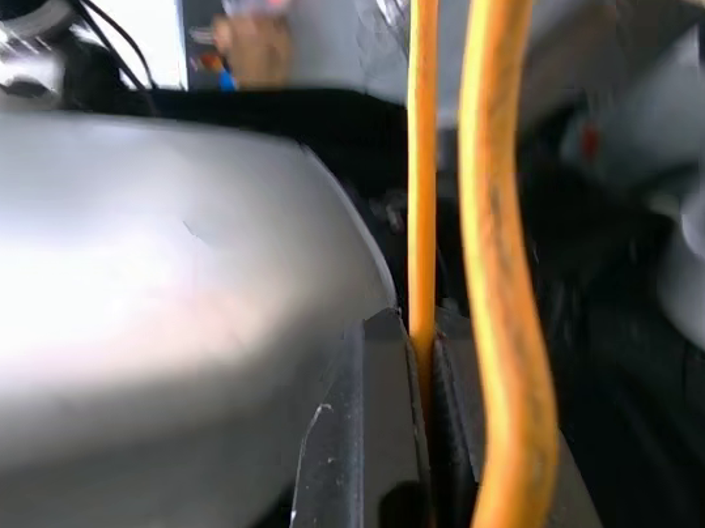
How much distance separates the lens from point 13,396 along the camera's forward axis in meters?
0.15

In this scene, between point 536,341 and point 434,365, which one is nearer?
point 536,341

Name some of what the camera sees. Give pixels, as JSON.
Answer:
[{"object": "orange wire", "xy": [502, 225]}]

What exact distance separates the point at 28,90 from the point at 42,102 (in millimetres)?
10

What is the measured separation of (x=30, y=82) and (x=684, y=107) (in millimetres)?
700

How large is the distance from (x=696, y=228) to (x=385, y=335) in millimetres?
202

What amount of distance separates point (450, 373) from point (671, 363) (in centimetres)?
22.6

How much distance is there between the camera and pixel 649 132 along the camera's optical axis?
0.64m

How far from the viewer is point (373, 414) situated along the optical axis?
0.06 m

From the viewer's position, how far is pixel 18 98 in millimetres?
325

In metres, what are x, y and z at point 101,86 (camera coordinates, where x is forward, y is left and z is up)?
(0.373, 0.180, 0.127)

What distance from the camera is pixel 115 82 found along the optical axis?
38.3 centimetres

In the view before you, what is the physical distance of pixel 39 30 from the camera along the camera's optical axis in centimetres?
35.0

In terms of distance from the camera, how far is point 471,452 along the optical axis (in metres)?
0.06

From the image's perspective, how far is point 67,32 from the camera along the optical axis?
358 mm

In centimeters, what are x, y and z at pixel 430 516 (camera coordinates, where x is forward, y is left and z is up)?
(6.2, -1.0, -3.1)

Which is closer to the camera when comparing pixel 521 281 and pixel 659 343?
pixel 521 281
